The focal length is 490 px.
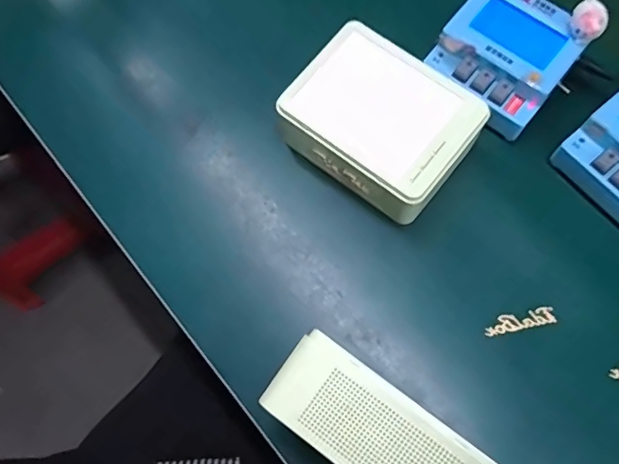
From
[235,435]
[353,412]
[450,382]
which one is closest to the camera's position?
[353,412]

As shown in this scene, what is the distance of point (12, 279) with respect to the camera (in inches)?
40.96

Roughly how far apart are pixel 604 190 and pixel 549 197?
41mm

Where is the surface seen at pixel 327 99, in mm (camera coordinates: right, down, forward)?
(15, -102, 396)

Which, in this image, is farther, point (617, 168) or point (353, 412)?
point (617, 168)

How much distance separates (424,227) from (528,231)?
0.085 metres

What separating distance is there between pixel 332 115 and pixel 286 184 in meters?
0.074

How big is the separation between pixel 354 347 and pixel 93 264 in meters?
1.073

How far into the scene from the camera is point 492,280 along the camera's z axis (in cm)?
39.3

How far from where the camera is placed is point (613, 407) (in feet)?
1.151

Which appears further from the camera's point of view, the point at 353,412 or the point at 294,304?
the point at 294,304

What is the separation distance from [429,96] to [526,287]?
0.558 ft

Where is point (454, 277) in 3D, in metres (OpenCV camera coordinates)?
(0.120, 0.038, 0.397)

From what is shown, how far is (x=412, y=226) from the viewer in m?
0.414

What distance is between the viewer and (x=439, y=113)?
1.262ft

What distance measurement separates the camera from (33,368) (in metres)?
1.222

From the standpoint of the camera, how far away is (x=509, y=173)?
0.423 metres

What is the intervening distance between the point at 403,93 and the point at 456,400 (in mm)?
241

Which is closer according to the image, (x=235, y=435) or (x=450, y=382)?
(x=450, y=382)

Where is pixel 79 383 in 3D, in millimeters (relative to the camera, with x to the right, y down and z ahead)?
(-596, 396, 1250)

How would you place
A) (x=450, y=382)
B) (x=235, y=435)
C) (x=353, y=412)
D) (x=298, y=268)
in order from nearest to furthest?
(x=353, y=412) → (x=450, y=382) → (x=298, y=268) → (x=235, y=435)

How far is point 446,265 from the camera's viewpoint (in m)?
0.401

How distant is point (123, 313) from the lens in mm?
1304
